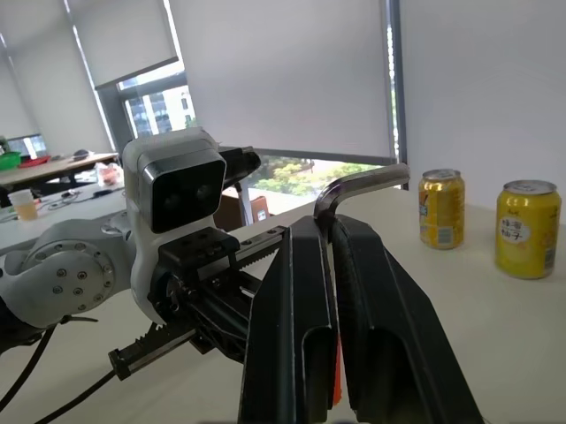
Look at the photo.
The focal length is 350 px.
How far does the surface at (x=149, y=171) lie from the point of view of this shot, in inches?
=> 6.3
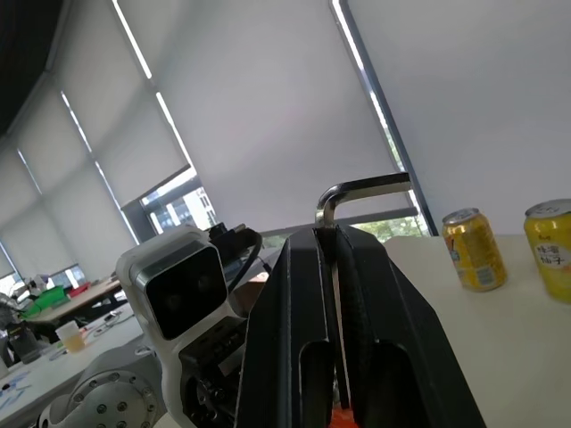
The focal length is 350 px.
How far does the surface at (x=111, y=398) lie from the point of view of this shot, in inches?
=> 8.5
